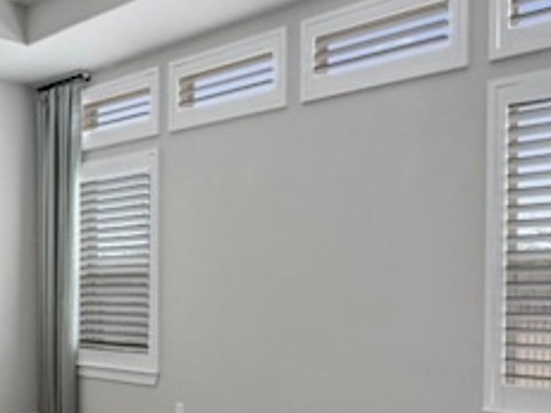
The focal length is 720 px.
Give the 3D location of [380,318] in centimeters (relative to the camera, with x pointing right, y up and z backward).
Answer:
(59, -68, -453)

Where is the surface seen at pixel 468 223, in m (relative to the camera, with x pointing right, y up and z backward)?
(0.99, -0.12, -4.32)

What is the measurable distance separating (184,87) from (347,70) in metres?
1.32

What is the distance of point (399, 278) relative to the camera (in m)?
4.50

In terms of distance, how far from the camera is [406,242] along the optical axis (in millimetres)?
4495

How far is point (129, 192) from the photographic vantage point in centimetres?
580

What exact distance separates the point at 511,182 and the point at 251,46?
1.94 meters

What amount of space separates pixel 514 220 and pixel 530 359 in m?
0.72

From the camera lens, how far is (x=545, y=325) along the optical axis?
160 inches

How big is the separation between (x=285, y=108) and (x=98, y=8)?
1.41m

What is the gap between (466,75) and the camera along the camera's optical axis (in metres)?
4.41

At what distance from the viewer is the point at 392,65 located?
4.63m

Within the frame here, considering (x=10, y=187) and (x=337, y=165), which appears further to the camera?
(x=10, y=187)

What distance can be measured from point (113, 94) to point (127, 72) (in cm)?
23

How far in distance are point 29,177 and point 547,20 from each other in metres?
4.06

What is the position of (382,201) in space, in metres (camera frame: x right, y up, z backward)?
(0.59, 0.01, -4.60)

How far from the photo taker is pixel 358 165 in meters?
4.71

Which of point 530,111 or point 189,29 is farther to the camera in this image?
point 189,29

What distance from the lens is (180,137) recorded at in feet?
18.2

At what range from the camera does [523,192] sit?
4200 mm
